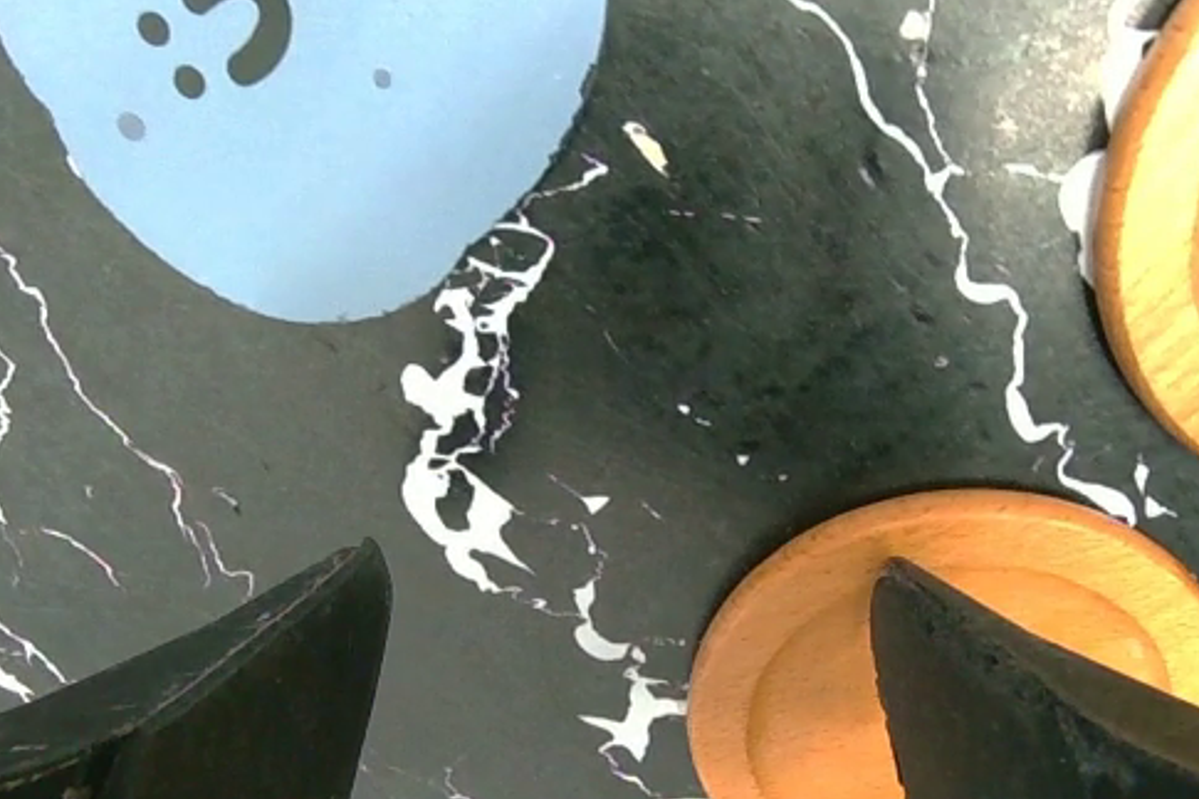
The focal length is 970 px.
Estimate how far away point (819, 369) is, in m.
0.143
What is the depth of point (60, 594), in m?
0.176
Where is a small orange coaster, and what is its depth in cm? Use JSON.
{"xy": [851, 706], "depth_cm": 16.3}
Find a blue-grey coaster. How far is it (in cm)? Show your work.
Pixel: (283, 75)
Edges: (28, 86), (584, 86)
Size in pixels = 584 - 28 = 556 px
Actual size ~ 7.8 cm
Distance from the camera = focal length * actual size / size in pixels = 970 * 7.8 / 556 = 13.6 cm
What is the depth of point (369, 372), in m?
0.150
